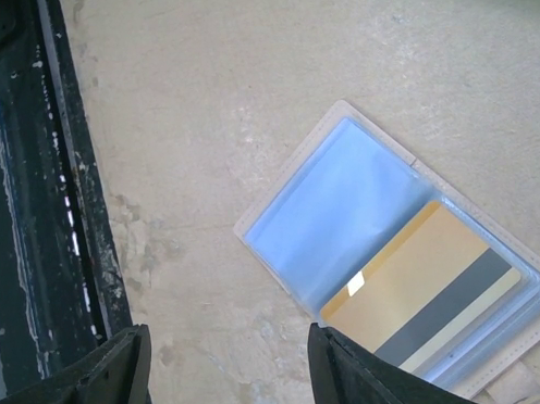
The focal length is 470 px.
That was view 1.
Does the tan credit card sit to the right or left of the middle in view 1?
right

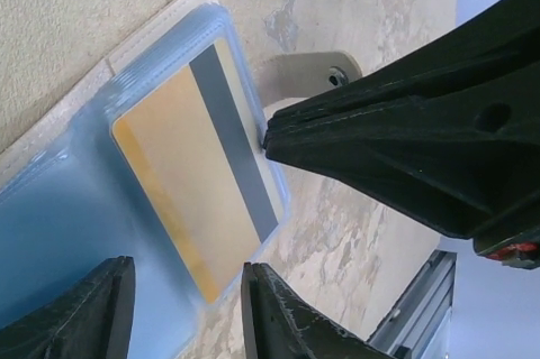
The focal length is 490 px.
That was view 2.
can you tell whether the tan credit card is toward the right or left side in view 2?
left

